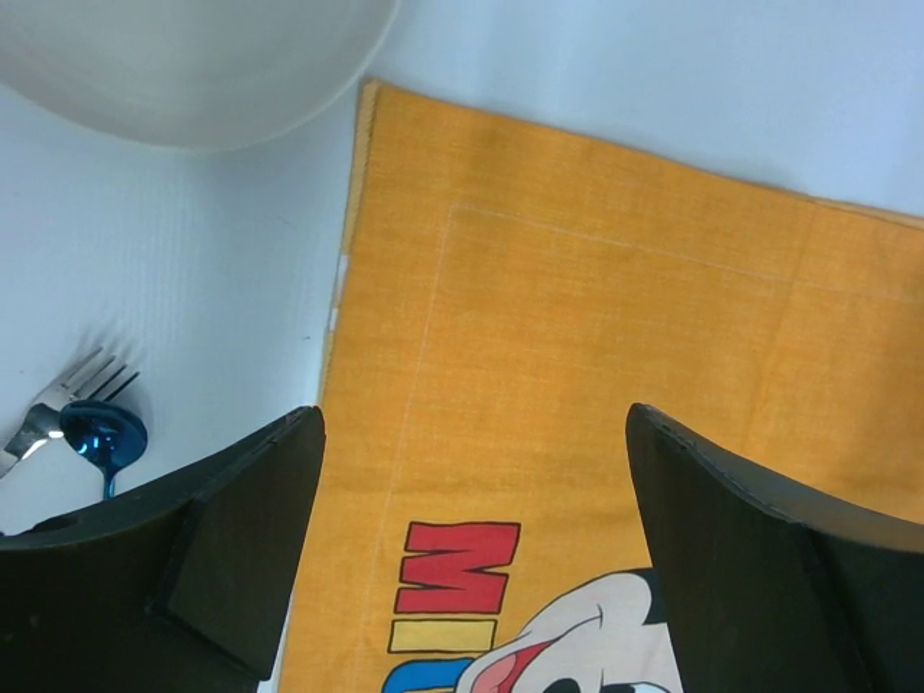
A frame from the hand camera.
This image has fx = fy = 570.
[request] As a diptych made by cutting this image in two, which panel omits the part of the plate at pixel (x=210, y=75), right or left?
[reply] Right
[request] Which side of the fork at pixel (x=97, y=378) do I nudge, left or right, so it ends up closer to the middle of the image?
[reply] Left
